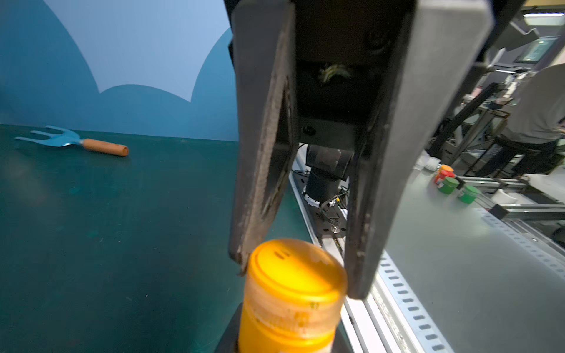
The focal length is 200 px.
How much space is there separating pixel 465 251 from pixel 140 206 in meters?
0.605

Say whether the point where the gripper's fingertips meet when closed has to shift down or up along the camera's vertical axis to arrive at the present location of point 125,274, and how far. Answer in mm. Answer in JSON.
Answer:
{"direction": "down", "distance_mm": 43}

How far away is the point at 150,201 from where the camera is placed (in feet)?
1.108

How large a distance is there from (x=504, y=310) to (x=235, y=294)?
0.407 m

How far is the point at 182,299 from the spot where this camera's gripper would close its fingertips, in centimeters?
19.0

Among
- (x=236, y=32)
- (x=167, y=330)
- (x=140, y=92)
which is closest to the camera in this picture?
(x=236, y=32)

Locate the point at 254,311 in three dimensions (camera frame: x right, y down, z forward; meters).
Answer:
(-0.008, 0.035, 0.062)

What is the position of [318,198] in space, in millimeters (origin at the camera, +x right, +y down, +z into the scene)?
(77, 11, 379)

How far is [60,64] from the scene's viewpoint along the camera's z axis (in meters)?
0.422

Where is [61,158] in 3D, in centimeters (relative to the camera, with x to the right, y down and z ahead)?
(-41.7, -6.3, 38.0)

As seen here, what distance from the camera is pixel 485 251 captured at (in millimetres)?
398

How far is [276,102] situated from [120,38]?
56.1 cm

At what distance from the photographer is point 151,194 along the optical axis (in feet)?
1.156

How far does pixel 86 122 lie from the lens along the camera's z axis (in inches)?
19.19

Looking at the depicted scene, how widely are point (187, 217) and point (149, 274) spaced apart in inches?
3.89

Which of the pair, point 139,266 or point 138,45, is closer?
point 139,266

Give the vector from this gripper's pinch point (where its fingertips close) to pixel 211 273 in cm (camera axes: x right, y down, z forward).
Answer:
(-8.9, 5.0, 16.7)

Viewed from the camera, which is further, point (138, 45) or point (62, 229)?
point (138, 45)

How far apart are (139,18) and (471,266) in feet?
2.584

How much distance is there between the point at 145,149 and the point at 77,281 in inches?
11.93

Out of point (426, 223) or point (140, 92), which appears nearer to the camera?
point (426, 223)

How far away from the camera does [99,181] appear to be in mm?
354

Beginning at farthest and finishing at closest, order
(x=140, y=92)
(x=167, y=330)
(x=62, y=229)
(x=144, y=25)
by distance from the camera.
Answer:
(x=140, y=92), (x=144, y=25), (x=62, y=229), (x=167, y=330)

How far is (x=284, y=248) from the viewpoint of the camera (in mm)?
72

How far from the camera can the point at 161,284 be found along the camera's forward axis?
24.1 cm

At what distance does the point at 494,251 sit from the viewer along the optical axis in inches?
15.95

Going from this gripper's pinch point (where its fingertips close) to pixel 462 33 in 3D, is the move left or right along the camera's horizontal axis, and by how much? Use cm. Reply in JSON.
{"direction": "right", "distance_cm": 4.5}
